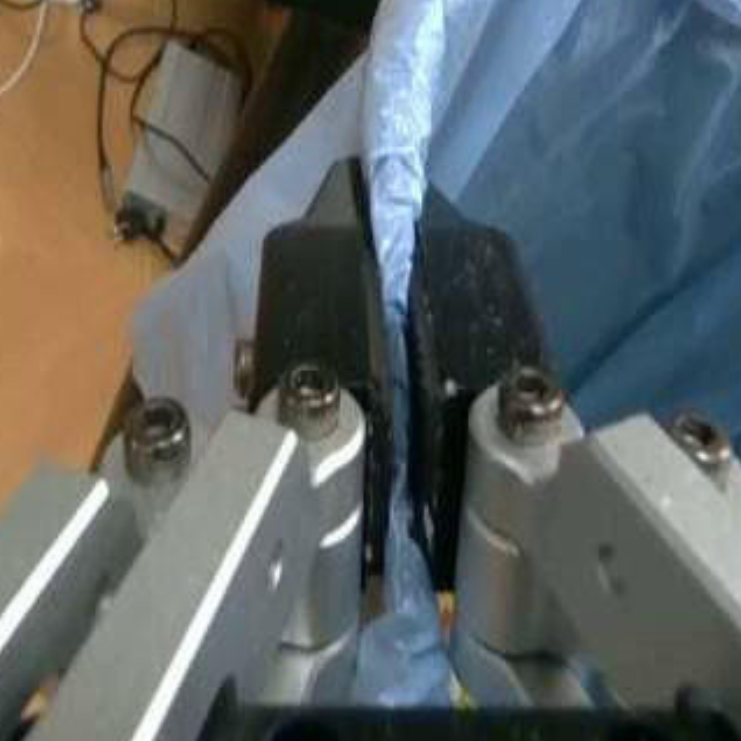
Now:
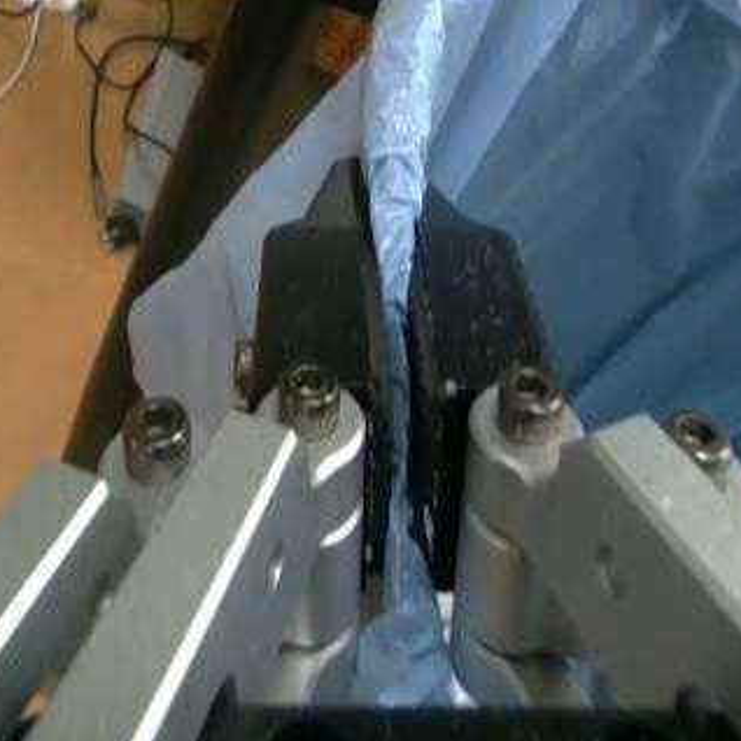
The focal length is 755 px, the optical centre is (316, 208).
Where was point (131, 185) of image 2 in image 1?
[140, 178]
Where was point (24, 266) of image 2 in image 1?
[36, 259]
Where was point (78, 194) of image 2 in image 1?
[87, 187]
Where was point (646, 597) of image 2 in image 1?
on the gripper
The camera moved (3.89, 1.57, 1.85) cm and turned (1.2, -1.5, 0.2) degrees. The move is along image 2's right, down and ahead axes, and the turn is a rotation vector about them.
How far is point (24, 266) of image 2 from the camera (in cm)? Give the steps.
In image 1: (36, 259)
Lens distortion: small, but non-square pixels can throw off triangulation
Depth by eye ~ 101.4 cm
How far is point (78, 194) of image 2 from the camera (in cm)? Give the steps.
In image 1: (87, 187)
Lens distortion: small
Corrected for the turn = (87, 187) rotated by (-1.2, 1.5, -0.2) degrees = (108, 204)
Disparity in x = 108 - 78 = 30 px
Pixels from centre = 108 - 316 = -208 px
Depth = (focal length * move right - pixels from centre * move ahead) / disparity = (755 * 3.89 - (-208) * 1.85) / 30 = (2936.95 - (-384.8)) / 30 = 3321.75 / 30 = 110.7 cm
